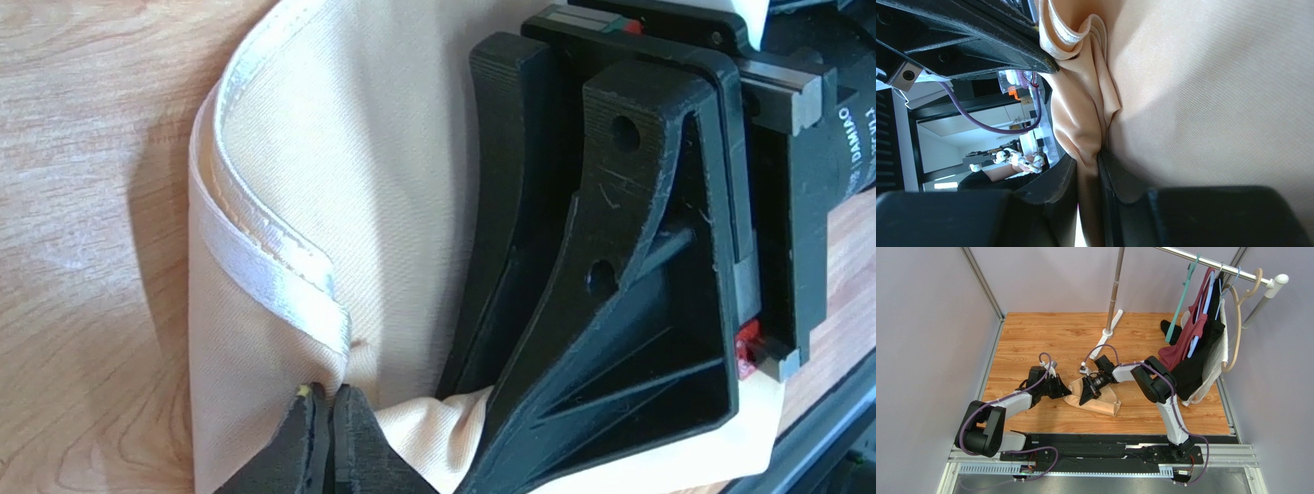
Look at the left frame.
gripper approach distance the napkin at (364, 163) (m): 0.061
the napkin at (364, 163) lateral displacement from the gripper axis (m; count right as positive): +0.008
